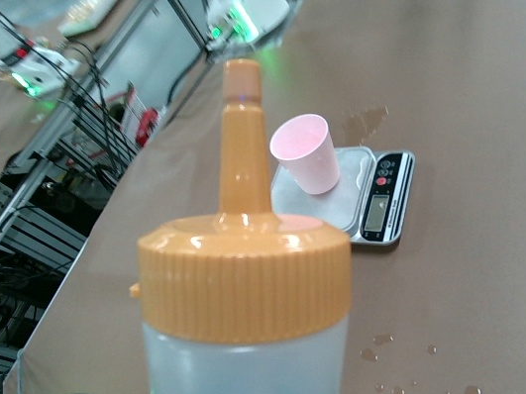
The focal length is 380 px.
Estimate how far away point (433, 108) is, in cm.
56.8
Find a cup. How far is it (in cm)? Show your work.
Position in the image: (306, 153)
Endpoints: (285, 122), (337, 182)
Apparent span = √((337 − 285)² + (182 − 122)²) = 79 px
Real span ≈ 10.4 cm
Depth = focal length × real span / apparent span = 380 × 10.4 / 79 = 50.0 cm
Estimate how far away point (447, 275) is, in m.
0.43
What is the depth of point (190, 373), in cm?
8.9
